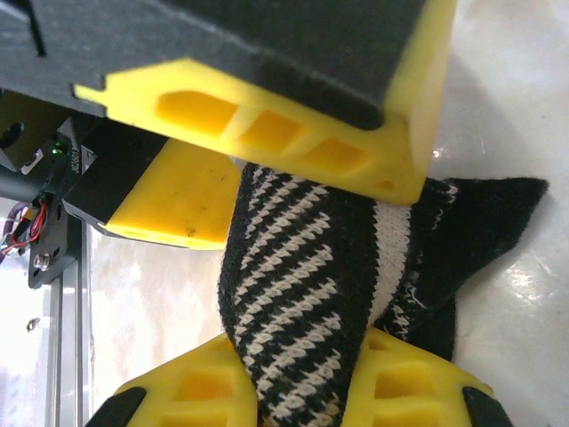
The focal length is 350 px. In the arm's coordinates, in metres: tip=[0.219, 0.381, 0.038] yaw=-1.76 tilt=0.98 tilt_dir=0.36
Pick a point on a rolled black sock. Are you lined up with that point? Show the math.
Rolled black sock: at (311, 268)
Where the gripper would land, going straight down: (341, 347)
Error right in the image ≈ 0.025 m (measured in the arm's xy plane; from this camera angle, the point appears left of the landing spot)
Error up in the image ≈ 0.015 m
Image right, in the arm's axes = (cos(yaw), sin(yaw)) = (cos(-1.76), sin(-1.76)) = (-0.188, -0.982)
Image up, in the arm's axes = (-sin(yaw), cos(yaw)) = (0.982, -0.188)
Move = error right × image right + error up × image up = 0.025 × (-0.188, -0.982) + 0.015 × (0.982, -0.188) = (0.010, -0.027) m
Goal = tip + move = (0.219, 0.381) + (0.010, -0.027) = (0.229, 0.354) m
Length of the move = √(0.010² + (-0.027)²) = 0.029 m
Lined up (within 0.02 m)? 0.029 ≥ 0.02, so no
